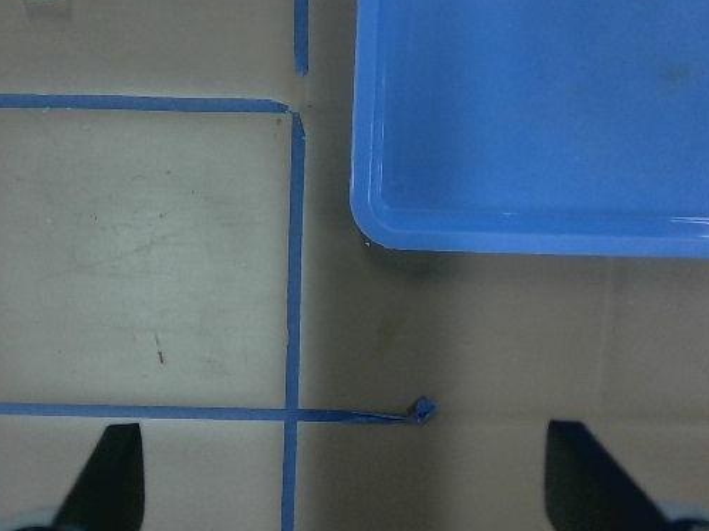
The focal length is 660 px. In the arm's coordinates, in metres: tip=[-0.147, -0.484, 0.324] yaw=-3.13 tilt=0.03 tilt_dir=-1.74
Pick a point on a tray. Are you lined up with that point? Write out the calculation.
Tray: pixel (550, 105)
Going straight down, the gripper lands at: (314, 229)
Error right in the picture ≈ 0.174 m
Error up in the picture ≈ 0.089 m
Picture right, in the arm's axes = (cos(yaw), sin(yaw)) = (cos(-3.13), sin(-3.13)) = (-1.000, -0.012)
Picture up, in the arm's axes = (-sin(yaw), cos(yaw)) = (0.012, -1.000)
Move = error right × picture right + error up × picture up = 0.174 × (-1.000, -0.012) + 0.089 × (0.012, -1.000) = (-0.173, -0.091) m
Goal = tip + move = (-0.147, -0.484) + (-0.173, -0.091) = (-0.320, -0.575) m
Length of the move = √((-0.173)² + (-0.091)²) = 0.195 m
Lined up (within 0.02 m)? 0.195 ≥ 0.02, so no
